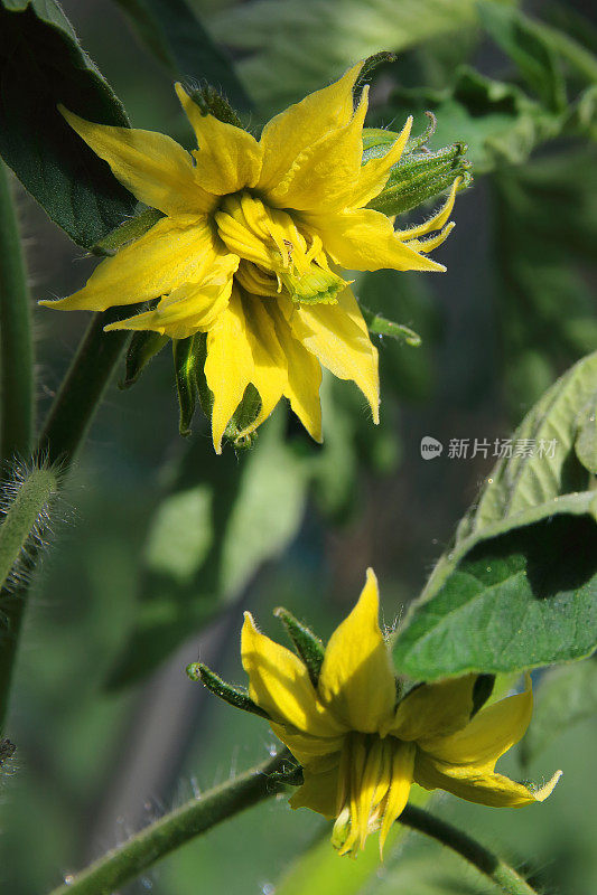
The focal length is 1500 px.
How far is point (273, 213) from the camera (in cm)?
13.3
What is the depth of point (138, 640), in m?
0.192
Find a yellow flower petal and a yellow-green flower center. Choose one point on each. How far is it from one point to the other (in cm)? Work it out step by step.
Yellow flower petal: pixel (148, 266), depth ≈ 12.5 cm
Yellow-green flower center: pixel (276, 252), depth ≈ 13.0 cm
Gap across the image ≈ 1.1 cm
Depth gap = 13.0 - 12.5 = 0.5 cm
Distance = √(gap across the image² + depth gap²) = √(1.1² + 0.5²) = 1.2 cm
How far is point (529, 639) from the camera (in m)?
0.122
